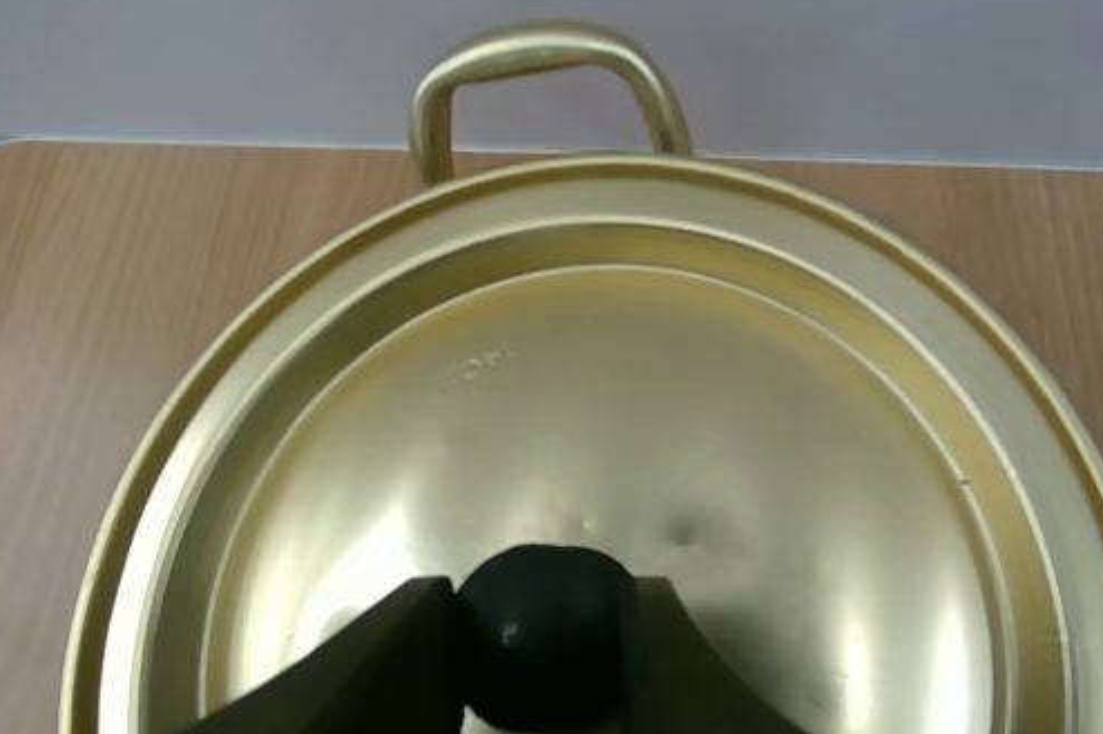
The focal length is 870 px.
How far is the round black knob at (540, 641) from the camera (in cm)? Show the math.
Actual size ≈ 2.5 cm
Endpoints: (535, 730), (547, 545)
Apparent size = √((547 - 535)² + (730 - 545)²) = 185 px
Distance from the camera = focal length × actual size / apparent size = 870 × 2.5 / 185 = 11.8 cm
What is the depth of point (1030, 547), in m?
0.131
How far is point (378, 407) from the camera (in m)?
0.158
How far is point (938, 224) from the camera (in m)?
0.232
